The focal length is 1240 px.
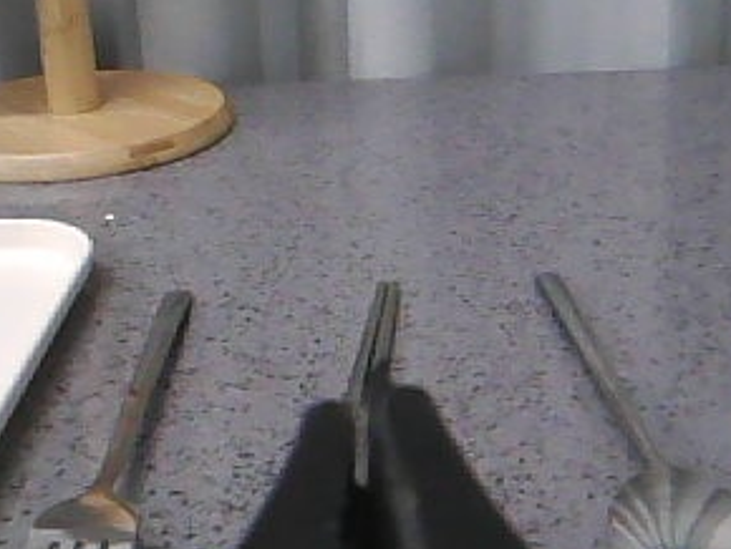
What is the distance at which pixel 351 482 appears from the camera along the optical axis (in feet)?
0.32

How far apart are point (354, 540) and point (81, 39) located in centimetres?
51.5

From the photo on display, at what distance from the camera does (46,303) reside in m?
0.41

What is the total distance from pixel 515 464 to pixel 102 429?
113 mm

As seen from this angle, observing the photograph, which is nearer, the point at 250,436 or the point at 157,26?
the point at 250,436

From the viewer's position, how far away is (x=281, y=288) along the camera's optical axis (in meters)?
0.42

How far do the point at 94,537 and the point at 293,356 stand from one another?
0.360ft

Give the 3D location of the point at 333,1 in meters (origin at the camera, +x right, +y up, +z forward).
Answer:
(-0.017, 0.149, 0.664)

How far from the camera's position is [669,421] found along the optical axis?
341 millimetres

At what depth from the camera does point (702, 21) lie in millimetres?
664

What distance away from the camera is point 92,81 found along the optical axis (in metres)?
0.58

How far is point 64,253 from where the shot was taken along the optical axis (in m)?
0.44

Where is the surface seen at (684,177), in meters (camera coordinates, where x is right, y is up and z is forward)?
(0.131, 0.040, 0.512)

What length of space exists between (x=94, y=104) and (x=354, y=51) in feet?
0.51

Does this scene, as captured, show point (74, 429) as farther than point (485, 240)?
No

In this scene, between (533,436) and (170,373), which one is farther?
(170,373)

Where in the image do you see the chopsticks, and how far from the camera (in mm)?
(374, 331), 392 mm

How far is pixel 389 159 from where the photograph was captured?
54.3cm
